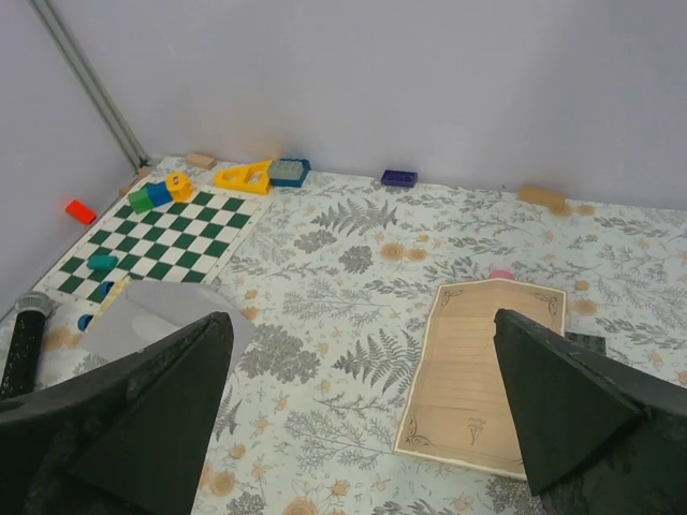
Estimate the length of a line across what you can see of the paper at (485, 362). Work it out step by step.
True span ≈ 25.0 cm
Edges: (459, 463), (508, 280)
Span in pixels = sqrt((508 - 459)^2 + (463 - 280)^2) = 189 px
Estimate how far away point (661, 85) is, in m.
0.62
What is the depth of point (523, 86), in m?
0.68
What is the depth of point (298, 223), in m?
0.84
